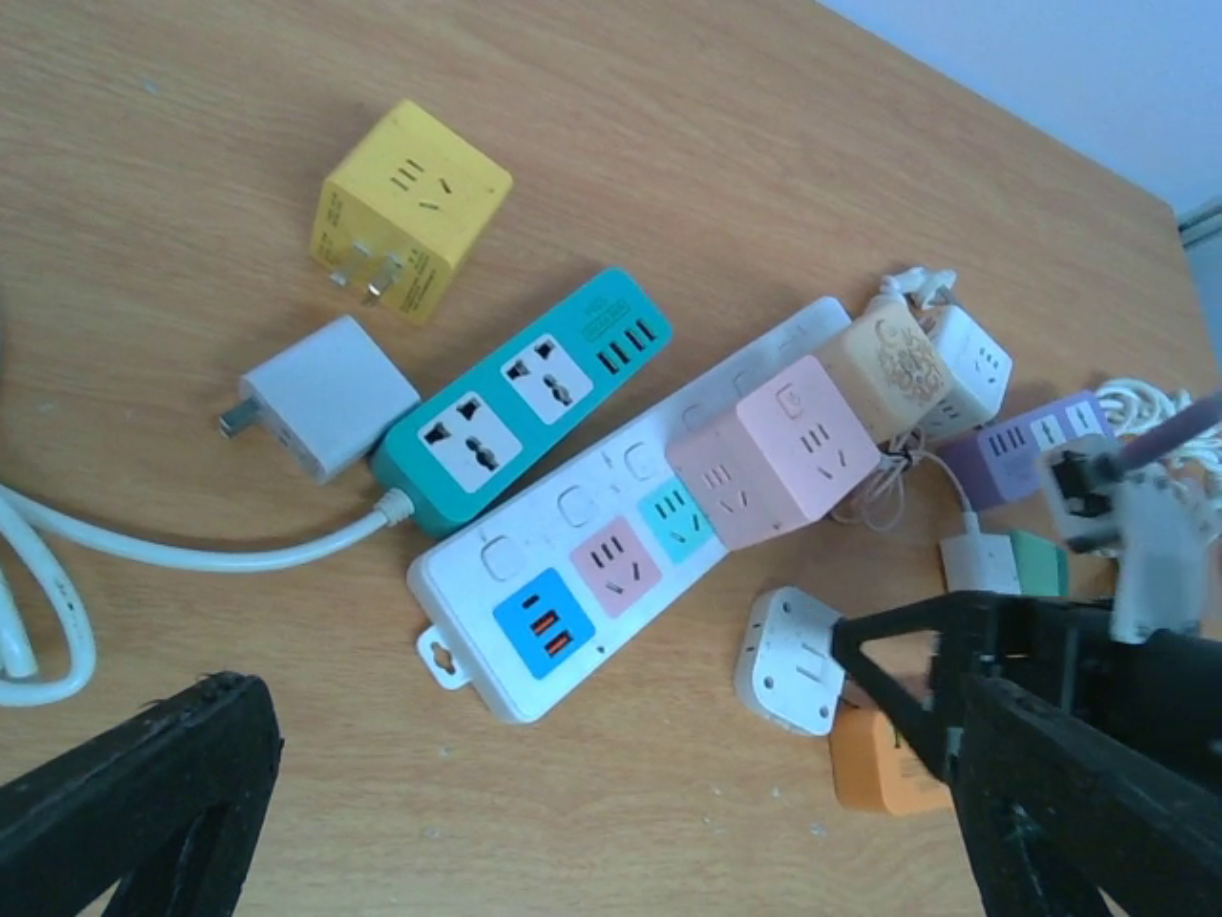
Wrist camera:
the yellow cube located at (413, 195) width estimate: 5.9 cm.
